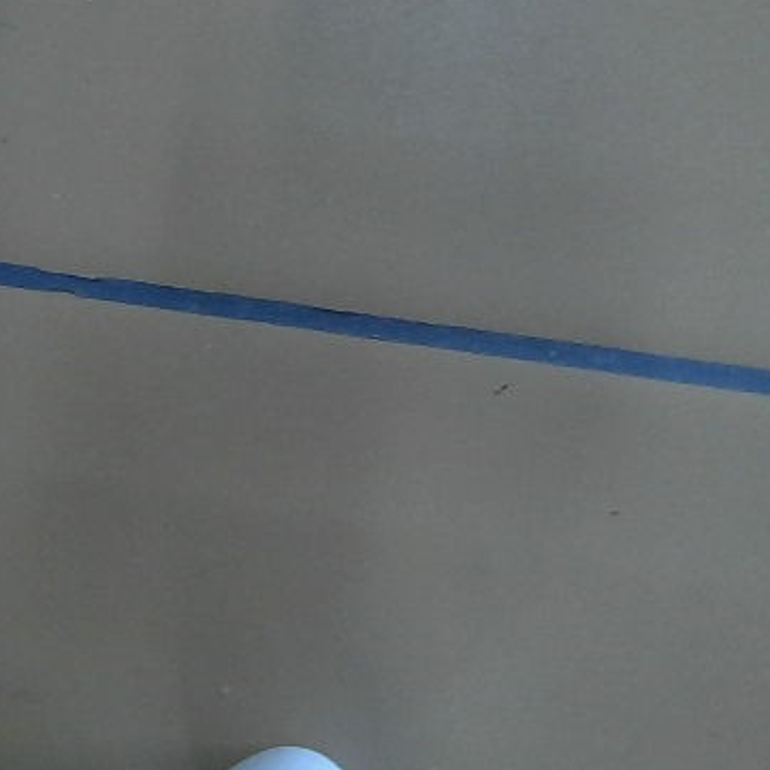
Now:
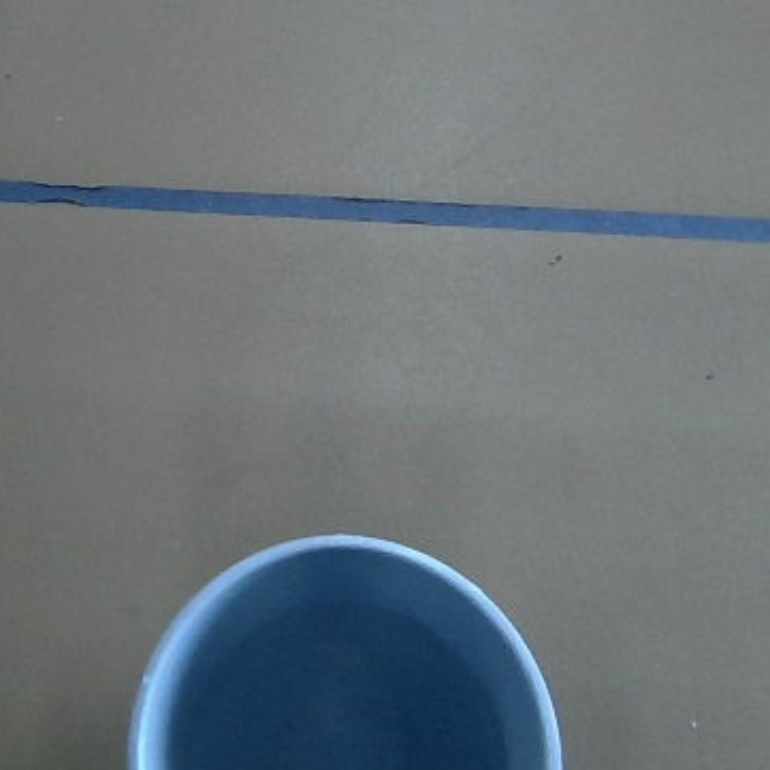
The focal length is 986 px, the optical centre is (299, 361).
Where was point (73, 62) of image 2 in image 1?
[68, 127]
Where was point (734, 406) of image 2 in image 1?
[627, 541]
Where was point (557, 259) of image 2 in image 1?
[503, 387]
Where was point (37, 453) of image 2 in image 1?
[57, 538]
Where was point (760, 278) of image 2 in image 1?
[678, 421]
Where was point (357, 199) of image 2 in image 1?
[331, 310]
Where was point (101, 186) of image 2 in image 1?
[99, 277]
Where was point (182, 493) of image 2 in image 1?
[173, 582]
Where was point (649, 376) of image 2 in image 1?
[562, 508]
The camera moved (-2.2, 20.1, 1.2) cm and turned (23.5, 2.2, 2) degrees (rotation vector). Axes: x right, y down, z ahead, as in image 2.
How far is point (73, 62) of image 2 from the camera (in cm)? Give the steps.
In image 1: (68, 127)
Lens distortion: small
Corrected for the turn = (68, 127) rotated by (-23.5, -2.2, -2) degrees = (29, 546)
Shift in y = 546 - 62 = 484 px
Pixels from centre = 546 - 361 = 185 px
Depth = (focal length × move down - pixels from centre × move ahead) / shift = (986 × 20.1 - 185 × 1.2) / 484 = (19818.6 - 222) / 484 = 19596.6 / 484 = 40.5 cm
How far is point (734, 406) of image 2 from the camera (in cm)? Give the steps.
In image 1: (627, 541)
Lens distortion: small
Corrected for the turn = (627, 541) rotated by (-23.5, -2.2, -2) degrees = (655, 1002)
Shift in y = 1002 - 406 = 596 px
Pixels from centre = 1002 - 361 = 641 px
Depth = (focal length × move down - pixels from centre × move ahead) / shift = (986 × 20.1 - 641 × 1.2) / 596 = (19818.6 - 769.2) / 596 = 19049.4 / 596 = 32.0 cm
